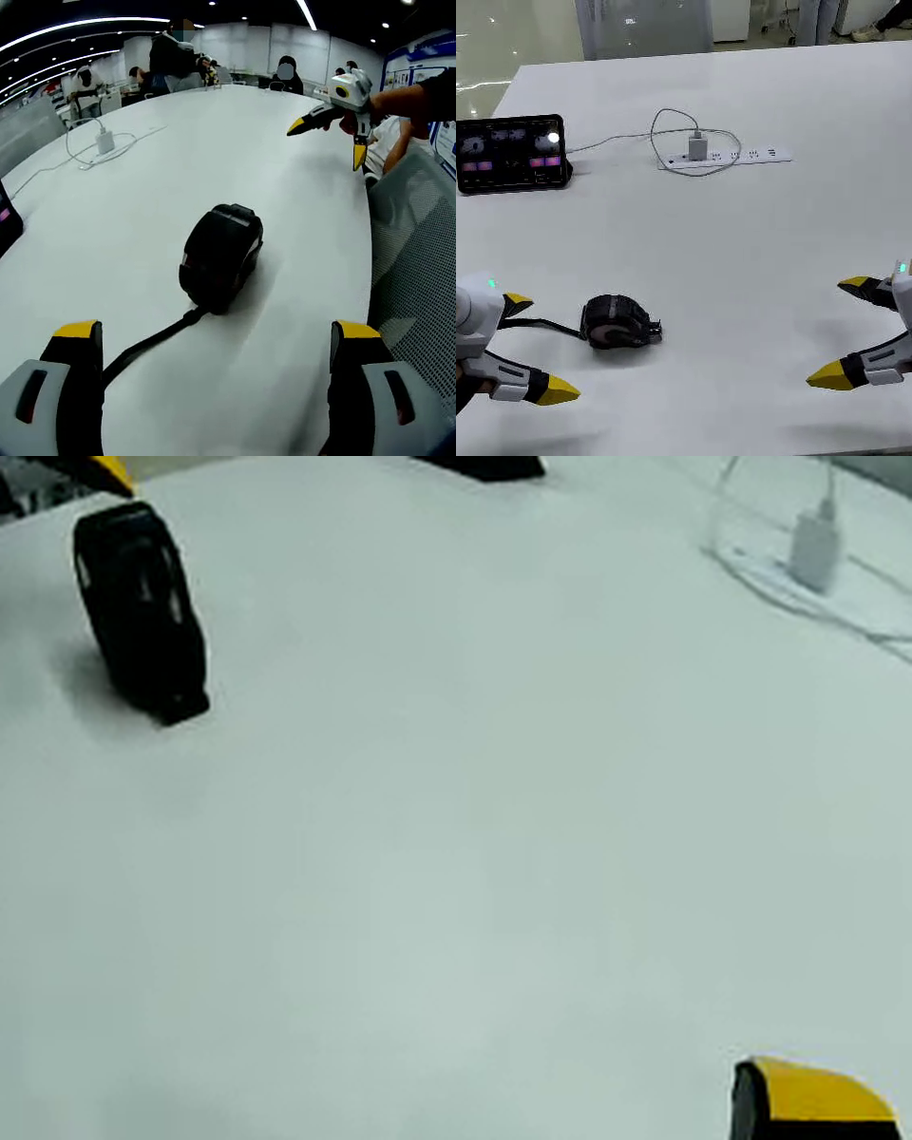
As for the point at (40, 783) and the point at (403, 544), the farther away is the point at (403, 544).
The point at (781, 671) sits 34 centimetres from the camera.
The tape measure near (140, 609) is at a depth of 28 centimetres.
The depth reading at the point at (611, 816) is 26 centimetres.
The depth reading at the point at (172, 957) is 20 centimetres.
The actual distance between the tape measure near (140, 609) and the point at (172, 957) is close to 17 centimetres.
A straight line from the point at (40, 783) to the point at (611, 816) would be 23 centimetres long.
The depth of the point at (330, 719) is 29 centimetres.
